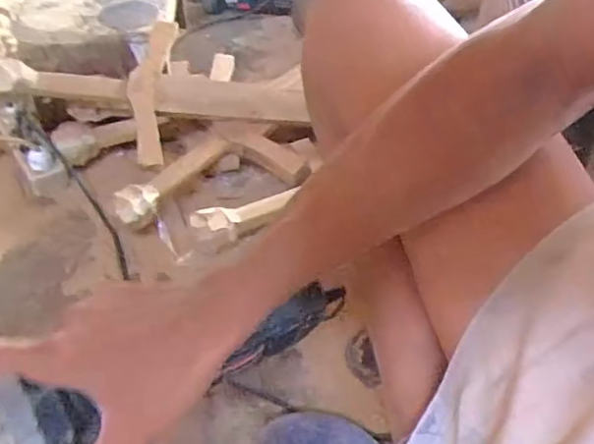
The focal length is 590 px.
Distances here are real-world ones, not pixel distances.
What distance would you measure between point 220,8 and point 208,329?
112.0cm

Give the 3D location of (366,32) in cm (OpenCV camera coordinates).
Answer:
(5.3, -14.4, 44.9)

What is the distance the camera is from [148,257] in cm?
80.6

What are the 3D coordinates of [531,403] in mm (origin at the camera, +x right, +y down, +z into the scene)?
(135, 105, 341)

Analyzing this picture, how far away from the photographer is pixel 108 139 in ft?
2.978

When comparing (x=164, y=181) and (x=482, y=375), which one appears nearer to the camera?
(x=482, y=375)

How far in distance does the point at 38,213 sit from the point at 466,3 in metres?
0.803

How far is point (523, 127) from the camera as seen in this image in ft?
1.146

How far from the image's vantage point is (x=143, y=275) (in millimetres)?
807

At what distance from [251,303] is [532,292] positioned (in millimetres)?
171

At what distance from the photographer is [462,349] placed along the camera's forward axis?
1.275 feet

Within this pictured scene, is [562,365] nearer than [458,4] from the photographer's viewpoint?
Yes

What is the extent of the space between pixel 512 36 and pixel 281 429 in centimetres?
43.4

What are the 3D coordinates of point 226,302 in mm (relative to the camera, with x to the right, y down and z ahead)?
(-41, 47, 347)

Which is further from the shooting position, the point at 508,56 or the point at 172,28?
the point at 172,28

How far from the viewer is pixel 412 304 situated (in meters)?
0.436

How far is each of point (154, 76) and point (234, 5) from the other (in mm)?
562

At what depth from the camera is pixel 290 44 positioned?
126.1cm

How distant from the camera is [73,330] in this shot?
341 millimetres

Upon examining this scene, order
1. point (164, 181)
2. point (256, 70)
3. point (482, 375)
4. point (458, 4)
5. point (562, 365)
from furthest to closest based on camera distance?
1. point (256, 70)
2. point (458, 4)
3. point (164, 181)
4. point (482, 375)
5. point (562, 365)

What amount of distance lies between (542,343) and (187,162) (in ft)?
1.936

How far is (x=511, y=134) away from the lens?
0.352 m

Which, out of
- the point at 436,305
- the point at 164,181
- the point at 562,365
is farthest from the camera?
the point at 164,181
